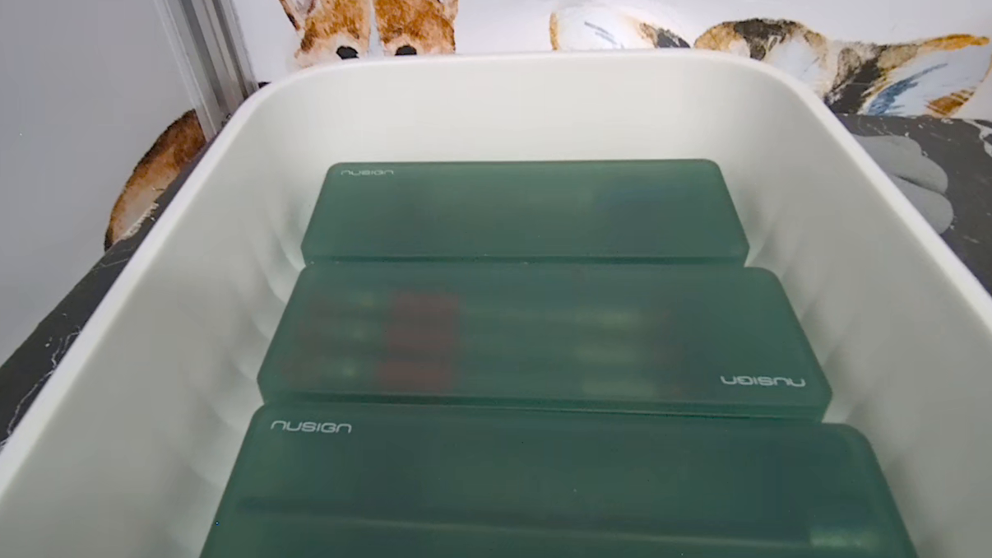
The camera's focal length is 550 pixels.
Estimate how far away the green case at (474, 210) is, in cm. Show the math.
True size ≈ 19.0 cm
Endpoints: (314, 209), (736, 212)
Size in pixels = √((736 − 314)² + (212 − 209)²) = 422 px
Distance from the camera = focal length × true size / size in pixels = 550 × 19.0 / 422 = 24.8 cm
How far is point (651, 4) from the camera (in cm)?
38.0
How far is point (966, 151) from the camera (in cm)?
32.5
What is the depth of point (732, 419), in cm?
17.7
